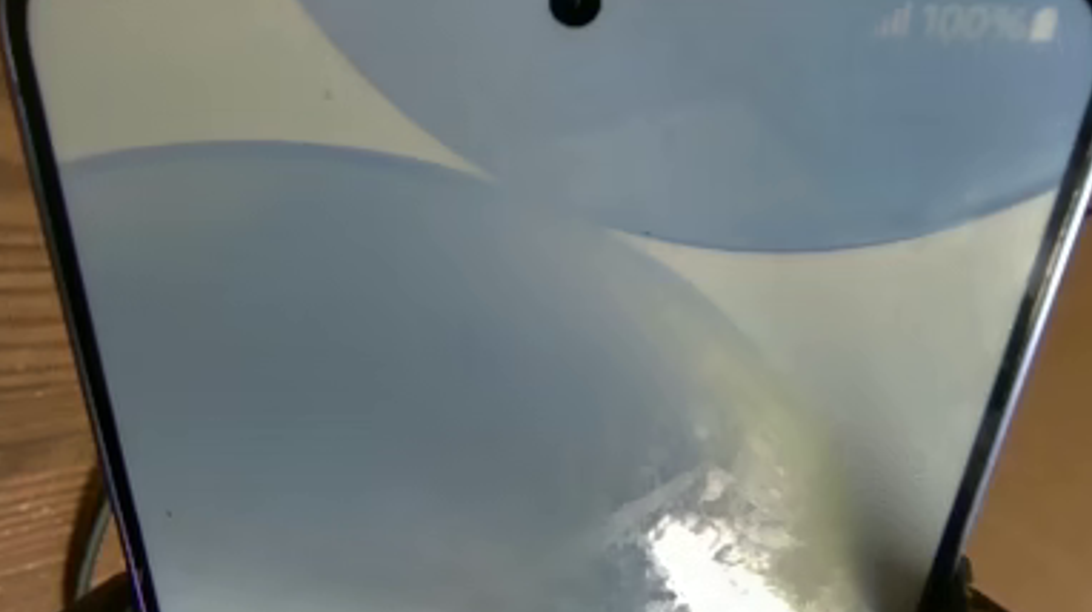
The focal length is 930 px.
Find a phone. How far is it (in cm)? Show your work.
Location: (556, 378)
Opposite edges: (75, 348), (1036, 348)
Span in the image = 1036 - 75 = 961 px
Actual span ≈ 7.4 cm
Distance = focal length * actual span / span in the image = 930 * 7.4 / 961 = 7.2 cm
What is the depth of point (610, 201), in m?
0.066
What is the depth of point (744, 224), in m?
0.068
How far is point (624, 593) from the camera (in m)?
0.083
